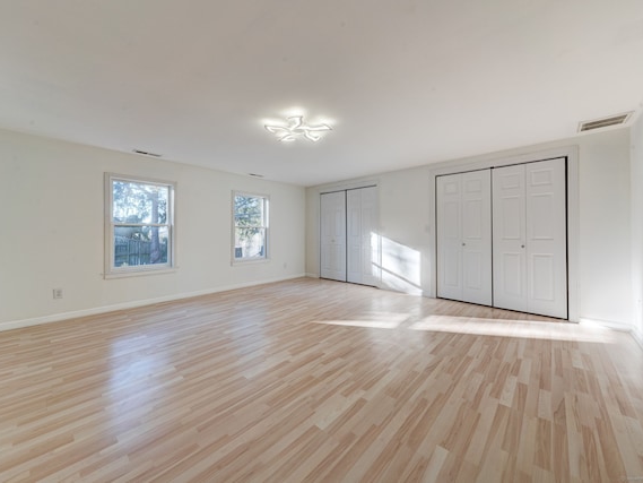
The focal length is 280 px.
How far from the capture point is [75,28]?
5.57 feet

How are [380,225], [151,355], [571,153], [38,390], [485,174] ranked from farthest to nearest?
1. [380,225]
2. [485,174]
3. [571,153]
4. [151,355]
5. [38,390]

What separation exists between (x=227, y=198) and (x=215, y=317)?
2.68m

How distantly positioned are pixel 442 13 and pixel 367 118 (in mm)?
1434

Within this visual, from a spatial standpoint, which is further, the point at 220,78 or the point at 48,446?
the point at 220,78

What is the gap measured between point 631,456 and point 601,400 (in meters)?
0.60

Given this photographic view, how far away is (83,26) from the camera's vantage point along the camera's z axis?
66.2 inches

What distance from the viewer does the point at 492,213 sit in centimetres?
436

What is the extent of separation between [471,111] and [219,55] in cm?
244

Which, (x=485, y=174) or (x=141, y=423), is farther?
(x=485, y=174)

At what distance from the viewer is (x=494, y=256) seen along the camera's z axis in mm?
4371

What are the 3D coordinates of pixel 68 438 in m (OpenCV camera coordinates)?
(-1.46, 1.13, 1.57)

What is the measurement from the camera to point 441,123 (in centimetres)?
318

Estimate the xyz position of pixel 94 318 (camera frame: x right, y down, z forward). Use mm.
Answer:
(-3156, 1065, 3799)

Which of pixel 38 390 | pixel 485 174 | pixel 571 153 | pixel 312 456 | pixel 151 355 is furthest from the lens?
pixel 485 174

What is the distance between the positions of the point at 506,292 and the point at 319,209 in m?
4.36

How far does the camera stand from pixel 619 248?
11.1 ft

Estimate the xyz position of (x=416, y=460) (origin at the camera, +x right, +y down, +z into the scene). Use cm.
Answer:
(49, 114, 144)

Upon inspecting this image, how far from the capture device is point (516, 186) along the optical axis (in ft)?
13.5

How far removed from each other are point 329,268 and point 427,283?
8.40 ft

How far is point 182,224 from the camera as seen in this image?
16.4ft

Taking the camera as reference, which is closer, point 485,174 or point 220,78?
point 220,78

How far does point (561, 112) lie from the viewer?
2913 millimetres
